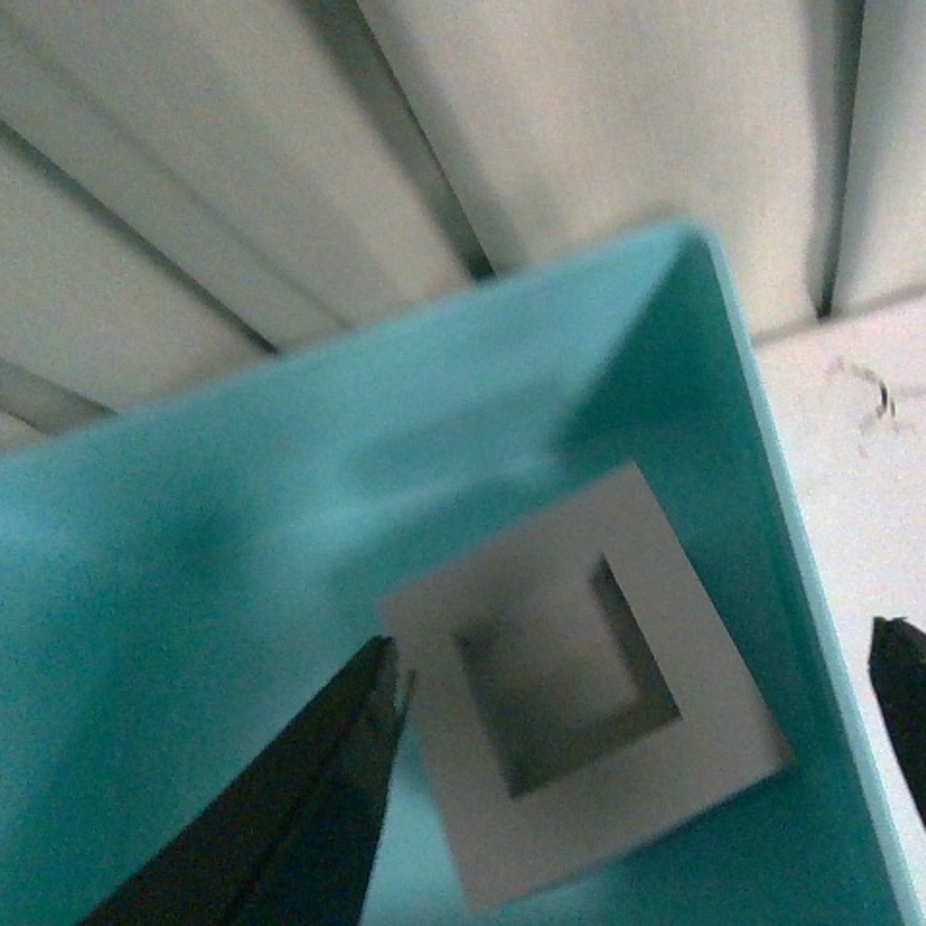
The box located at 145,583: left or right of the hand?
Left.
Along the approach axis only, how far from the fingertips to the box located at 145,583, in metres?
0.215 metres.
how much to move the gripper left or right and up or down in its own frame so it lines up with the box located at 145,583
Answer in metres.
Left 0.198 metres, down 0.161 metres.
